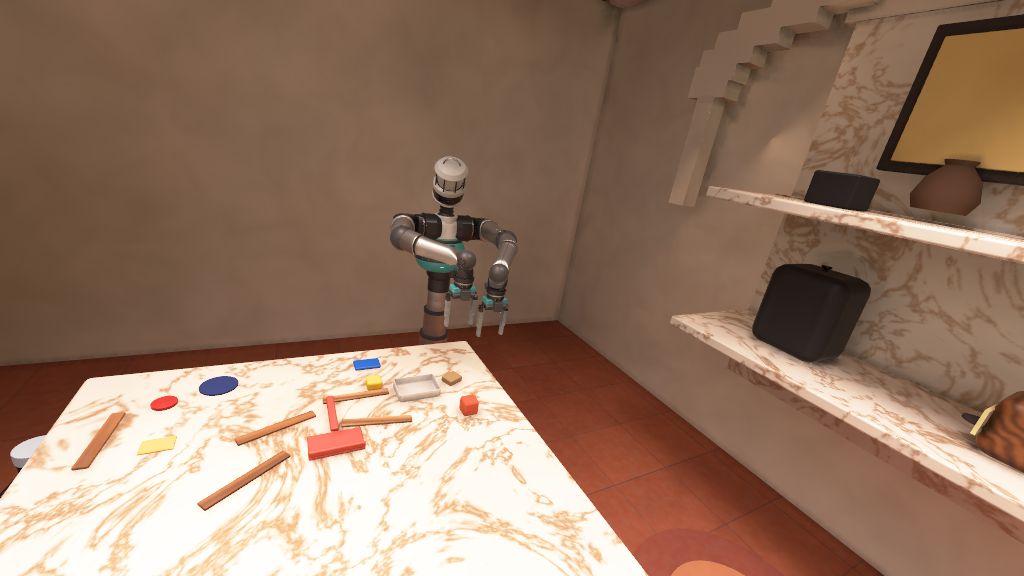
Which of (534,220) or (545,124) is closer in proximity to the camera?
(545,124)

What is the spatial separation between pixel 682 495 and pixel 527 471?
1.646 meters

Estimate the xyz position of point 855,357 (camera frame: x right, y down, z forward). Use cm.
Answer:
(166.8, 33.8, 196.8)

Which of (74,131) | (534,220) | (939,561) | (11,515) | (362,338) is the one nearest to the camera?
(11,515)

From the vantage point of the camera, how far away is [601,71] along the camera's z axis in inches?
140.23

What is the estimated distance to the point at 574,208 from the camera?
396.8 centimetres

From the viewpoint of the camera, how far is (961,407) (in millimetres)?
1631

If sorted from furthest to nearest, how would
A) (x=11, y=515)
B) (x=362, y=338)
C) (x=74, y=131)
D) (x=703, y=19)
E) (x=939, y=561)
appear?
(x=362, y=338) → (x=703, y=19) → (x=74, y=131) → (x=939, y=561) → (x=11, y=515)

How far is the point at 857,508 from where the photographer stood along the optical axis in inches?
82.51

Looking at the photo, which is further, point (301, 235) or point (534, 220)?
point (534, 220)

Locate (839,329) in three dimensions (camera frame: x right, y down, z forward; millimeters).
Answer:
(1424, 180, 1762)

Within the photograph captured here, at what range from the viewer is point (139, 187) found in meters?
2.439

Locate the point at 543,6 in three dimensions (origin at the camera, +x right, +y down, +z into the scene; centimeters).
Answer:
(24.4, -217.6, 313.3)

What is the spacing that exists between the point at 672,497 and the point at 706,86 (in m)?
2.448

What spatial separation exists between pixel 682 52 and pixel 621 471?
2.900m

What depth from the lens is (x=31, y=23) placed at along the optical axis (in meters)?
2.026

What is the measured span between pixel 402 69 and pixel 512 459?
2751 mm

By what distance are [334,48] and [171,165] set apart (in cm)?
123.6

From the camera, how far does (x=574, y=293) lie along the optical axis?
162.49 inches

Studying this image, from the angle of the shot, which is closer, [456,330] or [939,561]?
[939,561]

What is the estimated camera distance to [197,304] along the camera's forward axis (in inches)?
110.22

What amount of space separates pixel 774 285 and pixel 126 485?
235.8cm

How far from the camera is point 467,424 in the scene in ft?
4.150
